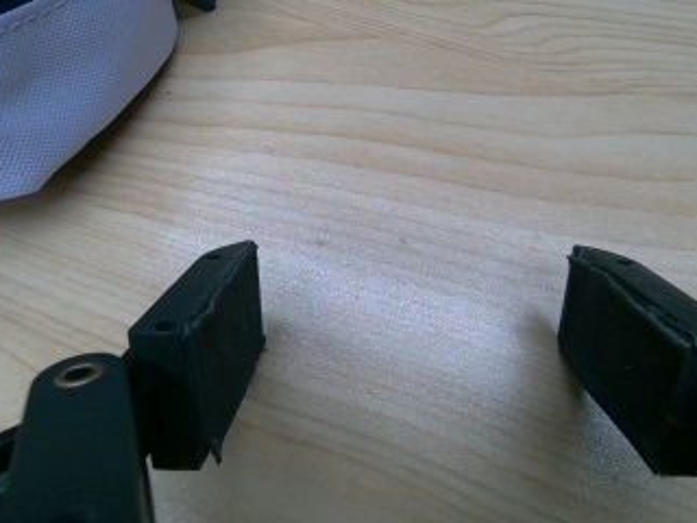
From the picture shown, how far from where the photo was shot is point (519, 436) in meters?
0.093

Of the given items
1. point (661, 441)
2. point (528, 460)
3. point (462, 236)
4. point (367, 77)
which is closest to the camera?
point (661, 441)

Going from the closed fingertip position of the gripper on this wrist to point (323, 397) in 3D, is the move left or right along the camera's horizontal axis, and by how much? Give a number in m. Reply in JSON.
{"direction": "left", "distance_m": 0.020}

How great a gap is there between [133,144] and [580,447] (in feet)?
0.439

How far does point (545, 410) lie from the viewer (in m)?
0.096

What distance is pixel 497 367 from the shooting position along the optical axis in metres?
0.100

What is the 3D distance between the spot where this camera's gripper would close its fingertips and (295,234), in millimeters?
31

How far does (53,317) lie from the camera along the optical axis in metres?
0.110

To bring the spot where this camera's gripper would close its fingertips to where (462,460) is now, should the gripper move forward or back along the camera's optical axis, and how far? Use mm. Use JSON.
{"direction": "back", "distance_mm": 20}

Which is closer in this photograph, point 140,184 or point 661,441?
point 661,441

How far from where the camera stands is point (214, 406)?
6.7 centimetres

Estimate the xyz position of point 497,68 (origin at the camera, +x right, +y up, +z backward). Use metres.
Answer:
(0.046, 0.060, -0.144)

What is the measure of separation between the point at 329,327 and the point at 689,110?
4.83 inches

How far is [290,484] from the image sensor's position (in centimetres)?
9.1

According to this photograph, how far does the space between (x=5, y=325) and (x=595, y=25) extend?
18.9cm

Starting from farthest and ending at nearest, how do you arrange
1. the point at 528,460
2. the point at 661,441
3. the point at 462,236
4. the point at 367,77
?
1. the point at 367,77
2. the point at 462,236
3. the point at 528,460
4. the point at 661,441

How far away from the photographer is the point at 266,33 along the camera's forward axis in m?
0.156

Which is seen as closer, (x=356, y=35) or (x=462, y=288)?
(x=462, y=288)

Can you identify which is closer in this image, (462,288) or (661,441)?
(661,441)

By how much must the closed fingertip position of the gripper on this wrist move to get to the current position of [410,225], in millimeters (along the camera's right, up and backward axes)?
(1, 15, -6)

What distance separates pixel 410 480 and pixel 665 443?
45mm

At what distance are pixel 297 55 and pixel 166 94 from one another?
42 mm

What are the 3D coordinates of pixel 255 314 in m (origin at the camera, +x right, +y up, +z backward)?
(-0.017, -0.010, -0.087)

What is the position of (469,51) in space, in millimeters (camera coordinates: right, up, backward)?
(39, 67, -148)

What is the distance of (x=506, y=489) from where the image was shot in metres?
0.089

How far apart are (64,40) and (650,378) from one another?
0.135 m

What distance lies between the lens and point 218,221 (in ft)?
0.398
